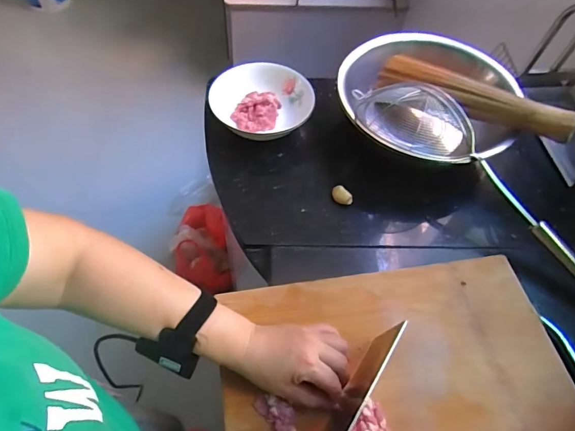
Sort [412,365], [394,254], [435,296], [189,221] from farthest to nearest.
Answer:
[189,221] → [394,254] → [435,296] → [412,365]

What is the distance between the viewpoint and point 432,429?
42.3cm

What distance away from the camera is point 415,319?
48.6cm

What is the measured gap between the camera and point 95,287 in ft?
1.135

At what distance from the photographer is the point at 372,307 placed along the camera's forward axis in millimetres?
494

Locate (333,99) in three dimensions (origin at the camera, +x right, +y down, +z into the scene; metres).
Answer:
(0.083, -0.212, 0.725)

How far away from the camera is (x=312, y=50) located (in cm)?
176.1

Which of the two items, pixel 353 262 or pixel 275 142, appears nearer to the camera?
pixel 353 262

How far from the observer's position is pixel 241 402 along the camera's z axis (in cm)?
42.3

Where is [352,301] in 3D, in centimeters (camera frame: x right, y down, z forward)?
(8.2, 11.1, 49.7)

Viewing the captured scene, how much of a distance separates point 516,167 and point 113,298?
64.7cm

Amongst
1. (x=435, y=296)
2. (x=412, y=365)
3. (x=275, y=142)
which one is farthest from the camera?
(x=275, y=142)

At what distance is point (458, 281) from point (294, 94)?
1.312ft

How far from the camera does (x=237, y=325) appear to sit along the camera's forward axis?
40.5cm

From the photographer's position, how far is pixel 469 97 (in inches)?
23.80

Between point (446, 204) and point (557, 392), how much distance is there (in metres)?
0.279

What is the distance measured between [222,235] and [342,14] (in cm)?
102.7

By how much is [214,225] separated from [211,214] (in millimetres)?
54

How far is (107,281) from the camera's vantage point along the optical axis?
34.9 cm

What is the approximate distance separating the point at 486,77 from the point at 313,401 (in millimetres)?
547

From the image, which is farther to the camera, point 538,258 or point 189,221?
point 189,221

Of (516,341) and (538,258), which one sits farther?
(538,258)

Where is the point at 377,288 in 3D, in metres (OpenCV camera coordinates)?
(0.115, 0.096, 0.507)
